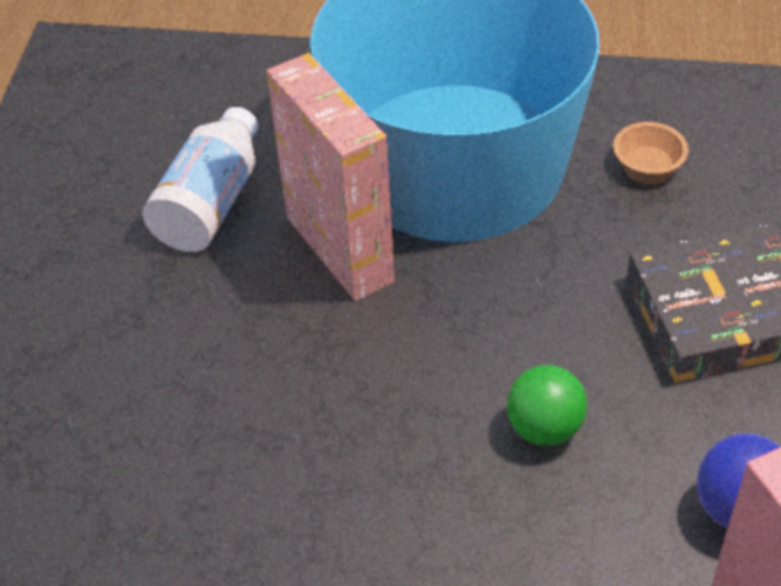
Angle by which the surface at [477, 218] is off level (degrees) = 81
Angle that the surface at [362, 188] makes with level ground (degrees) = 90
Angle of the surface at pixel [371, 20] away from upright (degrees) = 8
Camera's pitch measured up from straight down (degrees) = 41
